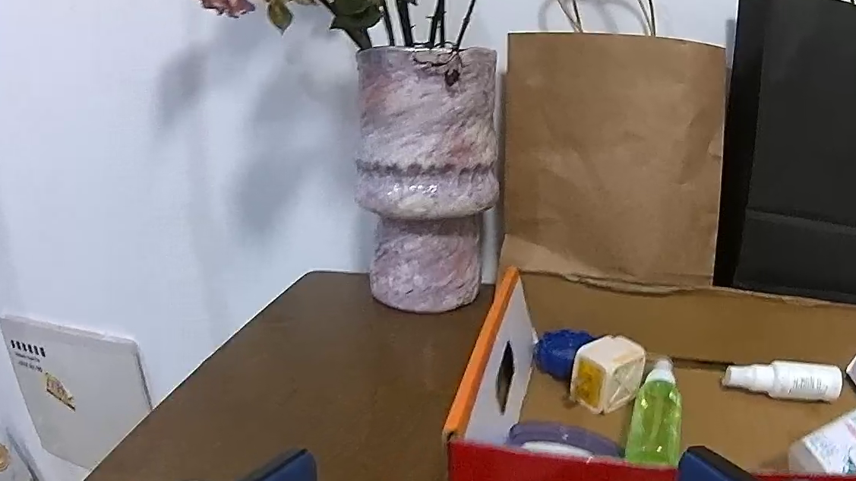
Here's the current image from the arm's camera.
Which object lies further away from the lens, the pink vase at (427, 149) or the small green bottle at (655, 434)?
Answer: The pink vase
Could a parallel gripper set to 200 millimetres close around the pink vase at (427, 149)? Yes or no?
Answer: Yes
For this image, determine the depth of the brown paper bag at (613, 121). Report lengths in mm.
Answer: 483 millimetres
